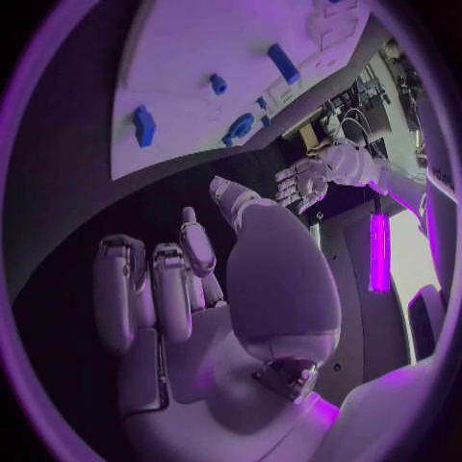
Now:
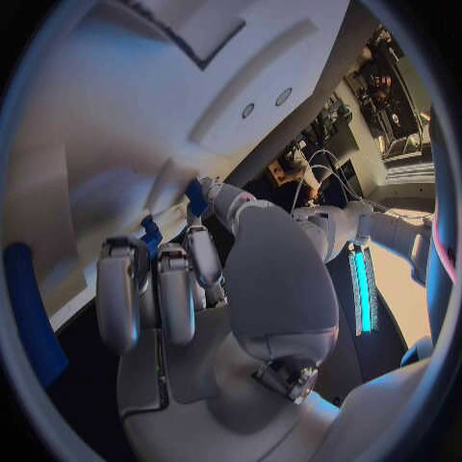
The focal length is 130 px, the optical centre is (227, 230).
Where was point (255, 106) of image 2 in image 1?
[320, 63]
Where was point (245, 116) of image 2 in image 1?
[316, 66]
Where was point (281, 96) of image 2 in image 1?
[331, 62]
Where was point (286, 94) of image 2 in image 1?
[333, 61]
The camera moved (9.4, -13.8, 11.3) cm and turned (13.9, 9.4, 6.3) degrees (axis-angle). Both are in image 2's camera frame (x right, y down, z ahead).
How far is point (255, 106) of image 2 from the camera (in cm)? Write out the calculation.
Match in image 1: (320, 63)
Lens distortion: too large to triangulate
Estimated depth ≈ 8.8 cm
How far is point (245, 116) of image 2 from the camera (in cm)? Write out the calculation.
Match in image 1: (316, 66)
Lens distortion: too large to triangulate
Estimated depth ≈ 9.5 cm
